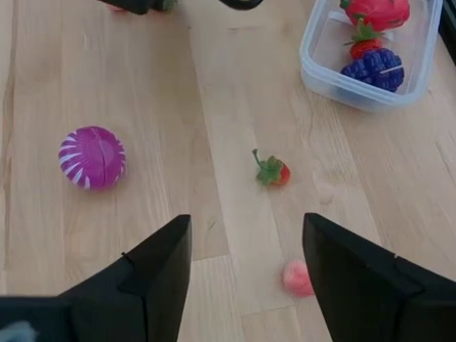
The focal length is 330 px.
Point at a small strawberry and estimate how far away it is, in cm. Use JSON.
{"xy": [273, 175], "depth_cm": 30.6}
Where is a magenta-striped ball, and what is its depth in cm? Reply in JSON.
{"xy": [91, 152], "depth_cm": 27.2}
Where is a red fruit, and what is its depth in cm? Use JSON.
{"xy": [375, 4], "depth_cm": 34.8}
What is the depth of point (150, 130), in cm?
32.8
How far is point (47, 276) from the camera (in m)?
0.274
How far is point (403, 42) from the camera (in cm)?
37.5
